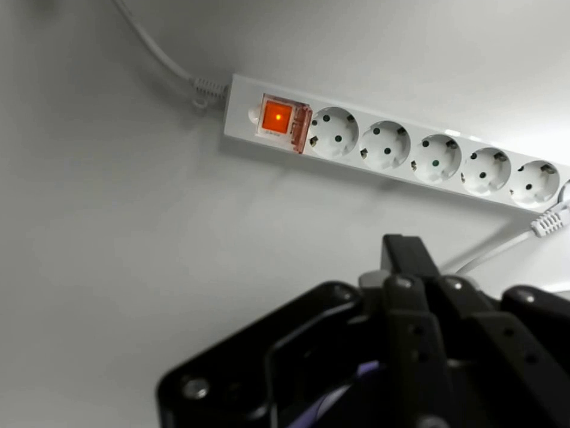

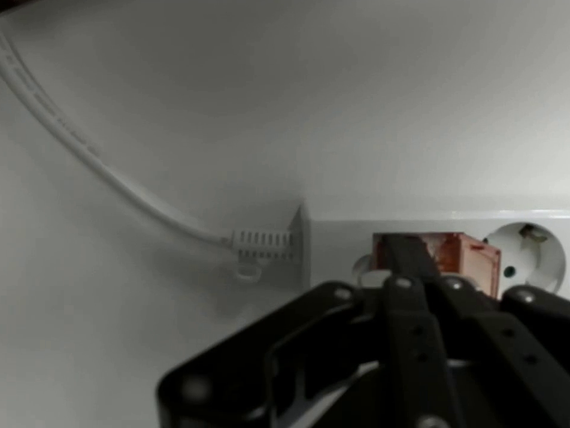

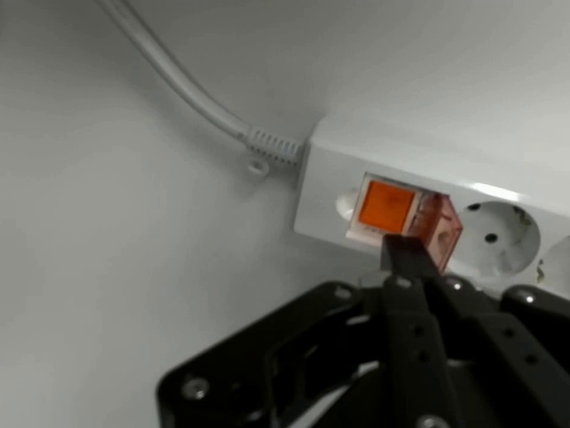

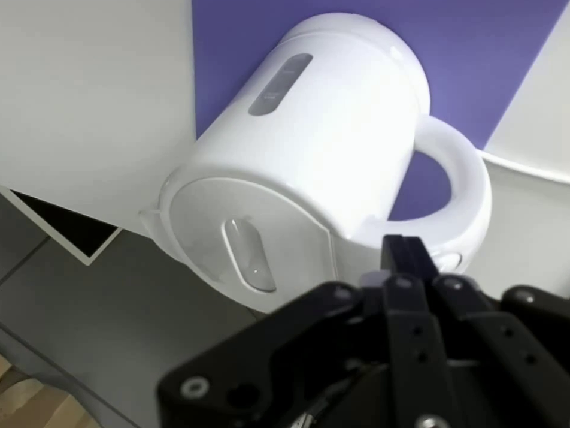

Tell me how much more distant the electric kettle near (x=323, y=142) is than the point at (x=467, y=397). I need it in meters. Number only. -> 0.141
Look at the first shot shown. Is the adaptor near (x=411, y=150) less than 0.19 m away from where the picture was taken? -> No
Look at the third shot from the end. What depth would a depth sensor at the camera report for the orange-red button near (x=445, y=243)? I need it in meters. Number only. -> 0.171
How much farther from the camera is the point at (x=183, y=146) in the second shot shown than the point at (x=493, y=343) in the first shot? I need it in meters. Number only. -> 0.112
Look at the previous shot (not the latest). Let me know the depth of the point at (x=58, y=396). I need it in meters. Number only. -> 0.385
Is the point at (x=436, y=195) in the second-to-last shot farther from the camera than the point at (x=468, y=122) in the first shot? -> No
